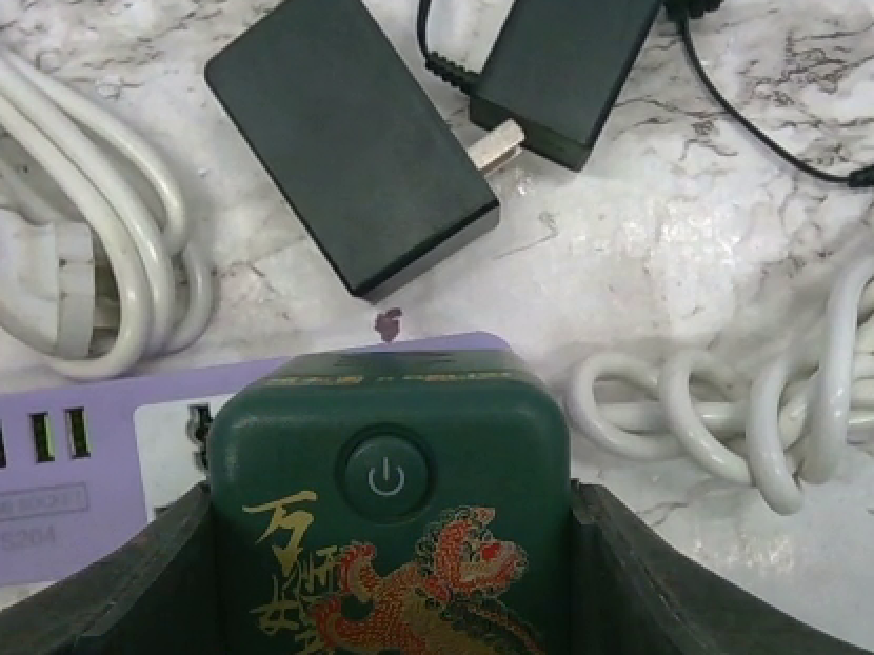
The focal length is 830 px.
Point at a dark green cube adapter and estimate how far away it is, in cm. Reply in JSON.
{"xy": [392, 487], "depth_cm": 12.5}
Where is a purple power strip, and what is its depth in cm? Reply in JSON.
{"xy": [28, 483], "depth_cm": 20.9}
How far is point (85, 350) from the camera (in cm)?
21.0
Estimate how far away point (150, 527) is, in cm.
12.3
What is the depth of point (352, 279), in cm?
20.5
